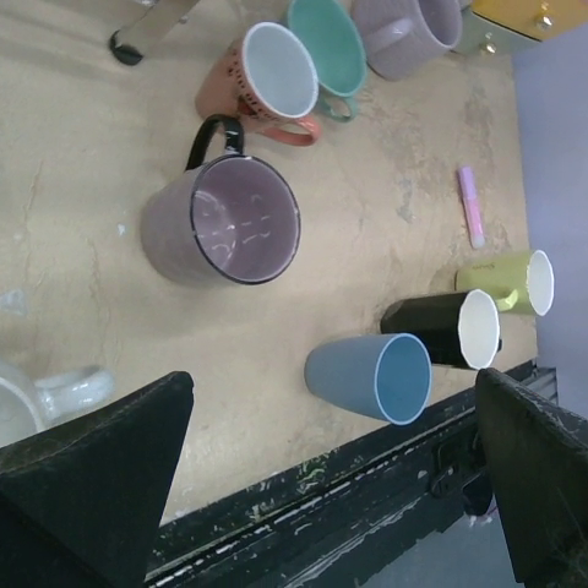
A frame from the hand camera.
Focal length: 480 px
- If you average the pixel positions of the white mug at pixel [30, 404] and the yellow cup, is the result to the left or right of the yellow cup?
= left
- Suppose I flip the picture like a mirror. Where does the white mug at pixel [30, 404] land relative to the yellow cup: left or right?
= right
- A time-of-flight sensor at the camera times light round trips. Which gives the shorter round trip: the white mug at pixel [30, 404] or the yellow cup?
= the white mug
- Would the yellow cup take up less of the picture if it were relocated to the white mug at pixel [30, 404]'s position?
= no
